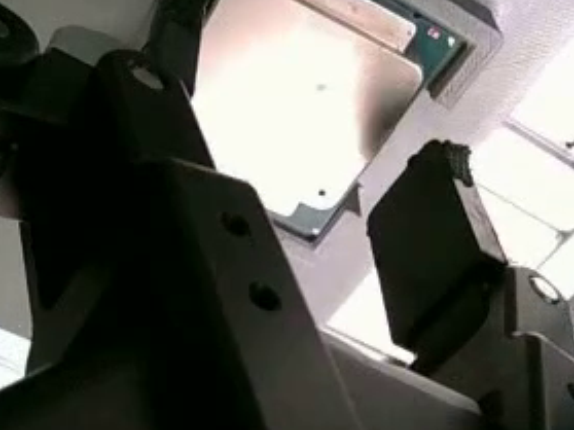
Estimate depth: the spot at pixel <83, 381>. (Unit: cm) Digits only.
7.4
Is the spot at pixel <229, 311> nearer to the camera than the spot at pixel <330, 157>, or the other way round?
spot at pixel <229, 311>
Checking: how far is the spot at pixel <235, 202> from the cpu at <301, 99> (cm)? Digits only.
6.5
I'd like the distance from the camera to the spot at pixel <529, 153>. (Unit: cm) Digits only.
19.2
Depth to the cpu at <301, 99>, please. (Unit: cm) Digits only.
15.9
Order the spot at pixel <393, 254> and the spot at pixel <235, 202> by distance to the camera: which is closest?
spot at pixel <235, 202>
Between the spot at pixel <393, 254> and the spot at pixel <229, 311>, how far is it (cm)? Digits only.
7.9
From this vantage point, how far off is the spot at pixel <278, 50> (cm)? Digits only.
15.4
